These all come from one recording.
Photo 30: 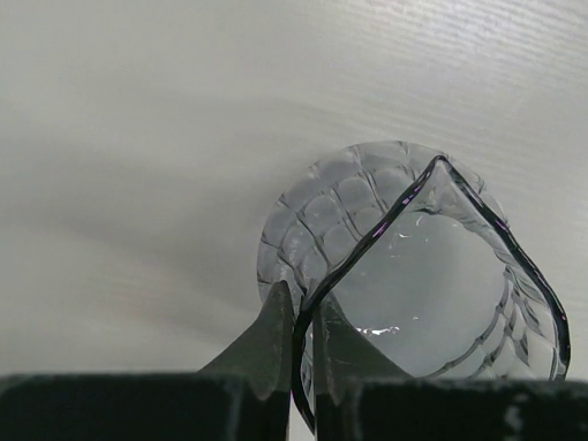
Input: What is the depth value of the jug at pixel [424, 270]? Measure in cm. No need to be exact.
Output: ~19 cm.
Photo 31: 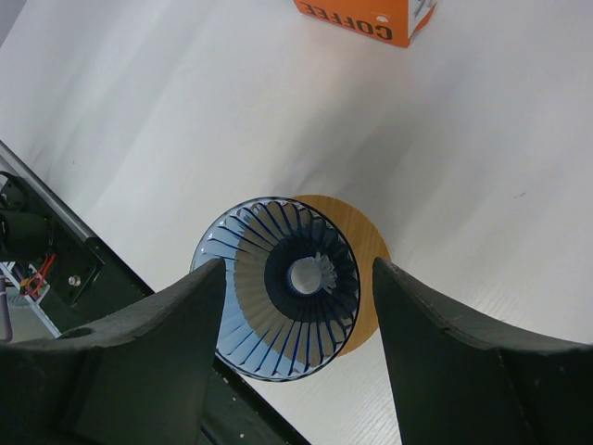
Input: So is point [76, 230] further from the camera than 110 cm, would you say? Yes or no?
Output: No.
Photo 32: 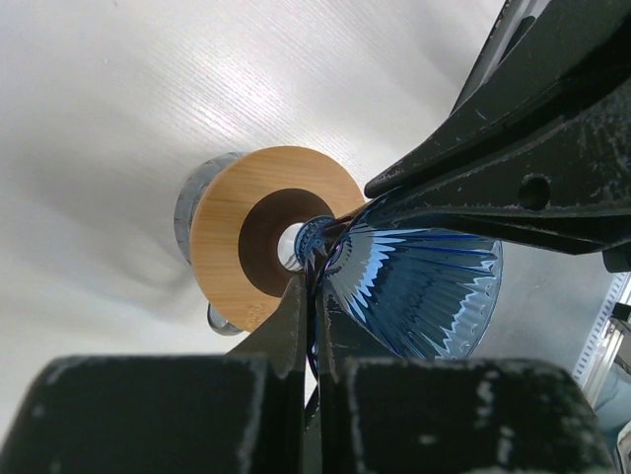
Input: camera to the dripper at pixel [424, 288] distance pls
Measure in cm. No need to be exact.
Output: ~18 cm.
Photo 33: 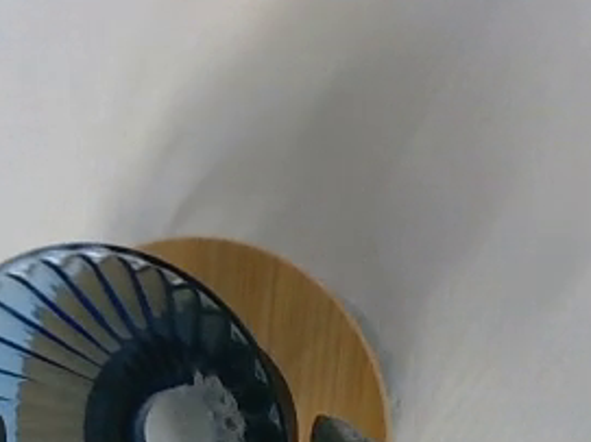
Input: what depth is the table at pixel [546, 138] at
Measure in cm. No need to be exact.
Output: ~35 cm.
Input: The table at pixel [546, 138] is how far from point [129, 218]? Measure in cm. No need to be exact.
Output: ~18 cm.
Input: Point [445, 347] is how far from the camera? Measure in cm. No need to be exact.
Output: ~35 cm.
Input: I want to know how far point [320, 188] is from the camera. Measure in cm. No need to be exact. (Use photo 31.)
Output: ~38 cm.
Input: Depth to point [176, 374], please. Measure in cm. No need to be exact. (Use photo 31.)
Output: ~9 cm.
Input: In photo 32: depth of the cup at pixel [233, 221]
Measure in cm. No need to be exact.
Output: ~22 cm.
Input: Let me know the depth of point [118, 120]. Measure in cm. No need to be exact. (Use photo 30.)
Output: ~22 cm.
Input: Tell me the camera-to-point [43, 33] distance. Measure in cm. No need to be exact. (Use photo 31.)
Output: ~51 cm.
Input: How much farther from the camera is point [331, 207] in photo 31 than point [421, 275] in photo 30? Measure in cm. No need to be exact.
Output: 8 cm.
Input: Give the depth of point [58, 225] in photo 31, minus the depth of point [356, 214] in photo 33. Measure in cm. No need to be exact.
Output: 10 cm.
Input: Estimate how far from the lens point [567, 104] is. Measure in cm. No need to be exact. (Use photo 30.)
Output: ~22 cm.
